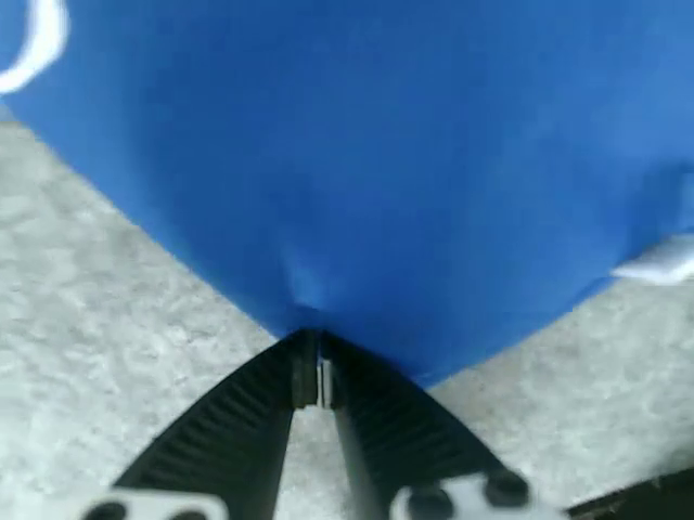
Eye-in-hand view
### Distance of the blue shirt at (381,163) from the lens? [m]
Around 0.114 m.

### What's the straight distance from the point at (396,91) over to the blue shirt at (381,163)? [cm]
Looks like 1.6 cm.

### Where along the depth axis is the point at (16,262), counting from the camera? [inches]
The depth is 4.9 in.

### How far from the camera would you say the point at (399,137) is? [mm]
About 113 mm.

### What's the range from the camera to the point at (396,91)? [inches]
Its depth is about 4.2 in.

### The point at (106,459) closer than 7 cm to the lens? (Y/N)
N

